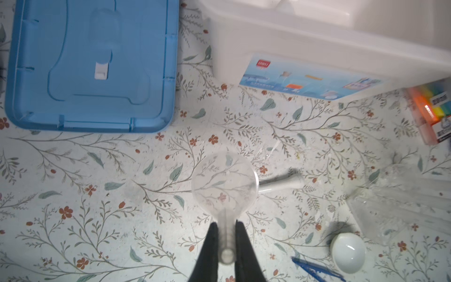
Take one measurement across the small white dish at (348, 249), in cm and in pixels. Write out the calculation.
Actual size ≈ 6.3 cm
Edge pixels: (331, 256), (366, 249)
Size in pixels = √((366 − 331)² + (256 − 249)²) = 36 px
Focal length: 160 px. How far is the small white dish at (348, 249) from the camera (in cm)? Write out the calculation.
Depth = focal length × actual size ÷ size in pixels = 160 × 6.3 ÷ 36 = 28.0 cm
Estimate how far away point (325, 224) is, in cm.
29.6
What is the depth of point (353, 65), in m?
0.18
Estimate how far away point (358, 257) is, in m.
0.28
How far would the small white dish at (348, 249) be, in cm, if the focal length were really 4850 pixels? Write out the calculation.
Depth = focal length × actual size ÷ size in pixels = 4850 × 6.3 ÷ 36 = 848.8 cm
